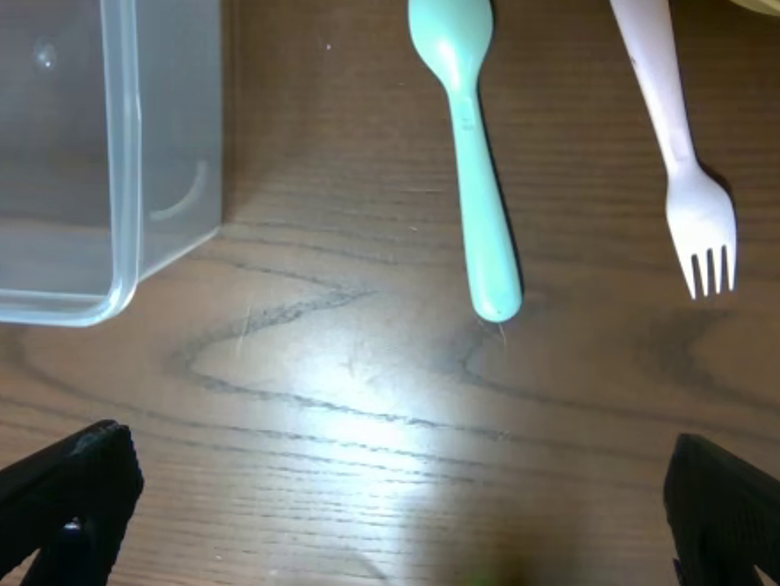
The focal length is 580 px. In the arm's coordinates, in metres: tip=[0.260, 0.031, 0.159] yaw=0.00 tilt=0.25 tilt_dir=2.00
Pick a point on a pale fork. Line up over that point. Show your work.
Pale fork: at (699, 204)
Spot straight below the gripper: (435, 267)
Offset right in the image ~ 0.107 m
Offset up in the image ~ 0.031 m
Image right, in the arm's axes = (cos(yaw), sin(yaw)) = (cos(0.00), sin(0.00)) = (1.000, 0.000)
Image up, in the arm's axes = (-sin(yaw), cos(yaw)) = (0.000, 1.000)
Move = offset right * image right + offset up * image up = 0.107 * (1.000, 0.000) + 0.031 * (0.000, 1.000) = (0.107, 0.031) m
Target = tip + move = (0.260, 0.031) + (0.107, 0.031) = (0.367, 0.062) m
Length of the move = sqrt(0.107**2 + 0.031**2) = 0.111 m
Lined up to begin with (within 0.02 m)? 0.111 >= 0.02, so no
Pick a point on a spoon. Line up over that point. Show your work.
Spoon: at (451, 7)
Spot straight below the gripper: (435, 267)
Offset right in the image ~ 0.005 m
Offset up in the image ~ 0.109 m
Image right, in the arm's axes = (cos(yaw), sin(yaw)) = (cos(0.00), sin(0.00)) = (1.000, 0.000)
Image up, in the arm's axes = (-sin(yaw), cos(yaw)) = (0.000, 1.000)
Move = offset right * image right + offset up * image up = 0.005 * (1.000, 0.000) + 0.109 * (0.000, 1.000) = (0.005, 0.109) m
Target = tip + move = (0.260, 0.031) + (0.005, 0.109) = (0.265, 0.140) m
Length of the move = sqrt(0.005**2 + 0.109**2) = 0.109 m
Lined up to begin with (within 0.02 m)? 0.109 >= 0.02, so no
